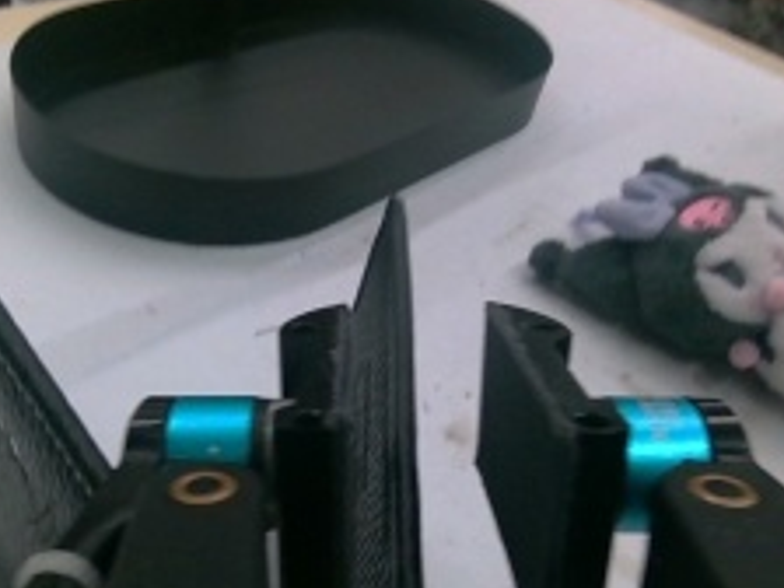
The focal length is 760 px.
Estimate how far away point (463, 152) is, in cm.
36.1
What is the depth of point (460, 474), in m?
0.229
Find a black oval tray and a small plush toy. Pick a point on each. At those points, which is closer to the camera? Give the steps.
Black oval tray: pixel (239, 106), depth ≈ 36.0 cm
Small plush toy: pixel (691, 267), depth ≈ 26.4 cm
Compare the depths: 26.4 < 36.0
Closer: small plush toy
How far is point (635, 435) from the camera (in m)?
0.084
